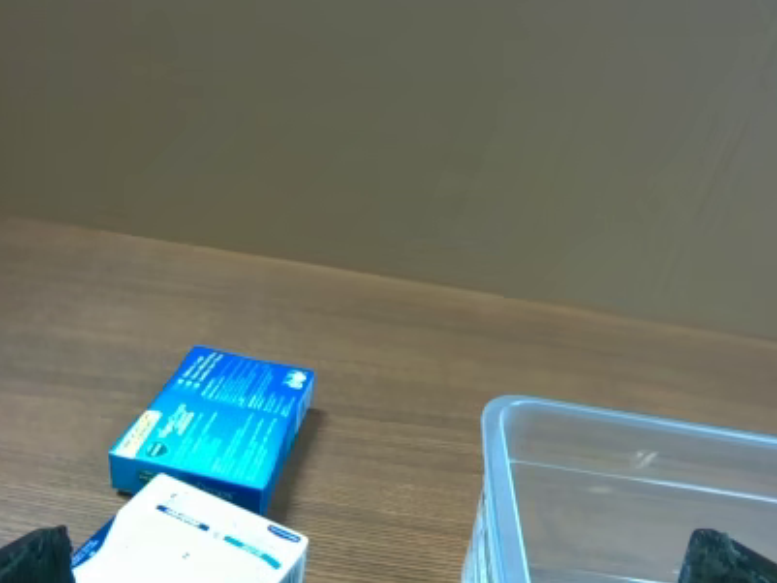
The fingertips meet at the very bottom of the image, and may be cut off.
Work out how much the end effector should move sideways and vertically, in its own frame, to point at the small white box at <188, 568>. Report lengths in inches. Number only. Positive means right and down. (-3.0, +4.6)
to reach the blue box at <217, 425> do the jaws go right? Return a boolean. false
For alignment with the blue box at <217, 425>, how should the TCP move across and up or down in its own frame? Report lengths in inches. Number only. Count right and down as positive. (-3.6, +4.9)
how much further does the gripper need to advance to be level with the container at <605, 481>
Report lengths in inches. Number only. 6.6
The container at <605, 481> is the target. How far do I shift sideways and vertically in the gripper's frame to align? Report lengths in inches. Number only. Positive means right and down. (+4.2, +4.7)
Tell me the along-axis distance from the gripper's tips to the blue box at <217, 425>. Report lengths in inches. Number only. 8.7
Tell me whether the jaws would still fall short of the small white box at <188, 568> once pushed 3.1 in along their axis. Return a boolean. true
